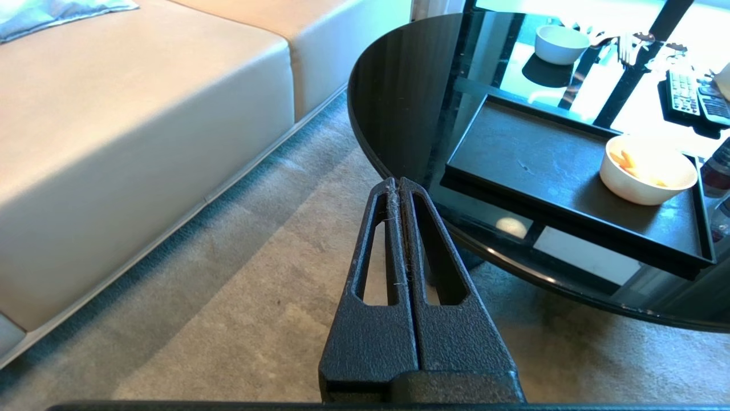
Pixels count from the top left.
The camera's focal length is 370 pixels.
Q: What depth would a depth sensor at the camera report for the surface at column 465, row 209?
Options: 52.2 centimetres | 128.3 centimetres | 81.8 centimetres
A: 52.2 centimetres
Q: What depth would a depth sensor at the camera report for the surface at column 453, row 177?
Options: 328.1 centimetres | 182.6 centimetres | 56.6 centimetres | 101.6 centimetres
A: 56.6 centimetres
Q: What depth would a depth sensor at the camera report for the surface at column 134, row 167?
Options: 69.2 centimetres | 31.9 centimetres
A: 69.2 centimetres
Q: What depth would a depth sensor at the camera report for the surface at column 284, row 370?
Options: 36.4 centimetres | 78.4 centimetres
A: 78.4 centimetres
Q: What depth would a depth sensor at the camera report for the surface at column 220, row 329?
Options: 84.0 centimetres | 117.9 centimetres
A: 84.0 centimetres
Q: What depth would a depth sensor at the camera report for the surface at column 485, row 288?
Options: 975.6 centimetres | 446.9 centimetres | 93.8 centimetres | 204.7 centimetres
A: 93.8 centimetres
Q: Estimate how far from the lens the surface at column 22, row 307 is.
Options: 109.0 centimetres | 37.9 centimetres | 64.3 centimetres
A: 64.3 centimetres
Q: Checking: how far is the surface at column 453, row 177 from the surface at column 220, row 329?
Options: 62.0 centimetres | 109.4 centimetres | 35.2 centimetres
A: 62.0 centimetres
